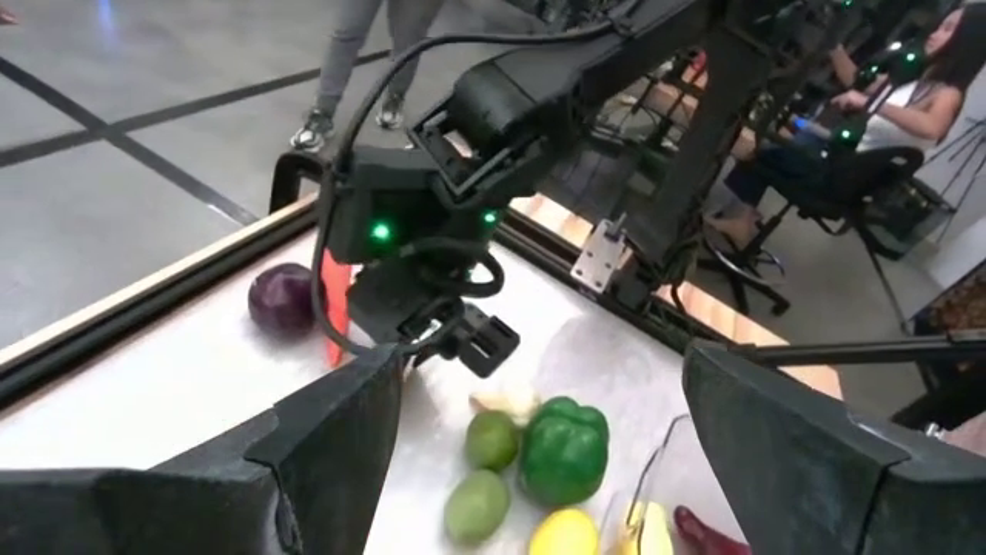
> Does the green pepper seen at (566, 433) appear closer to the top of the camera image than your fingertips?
no
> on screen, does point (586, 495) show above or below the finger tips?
below
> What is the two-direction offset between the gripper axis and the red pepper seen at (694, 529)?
right: 16.0 centimeters; down: 29.4 centimeters
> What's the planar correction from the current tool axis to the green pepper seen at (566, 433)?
right: 4.4 centimeters; down: 19.8 centimeters
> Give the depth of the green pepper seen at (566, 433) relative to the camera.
roughly 40.4 centimeters
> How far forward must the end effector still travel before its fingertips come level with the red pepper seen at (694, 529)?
roughly 23.7 centimeters
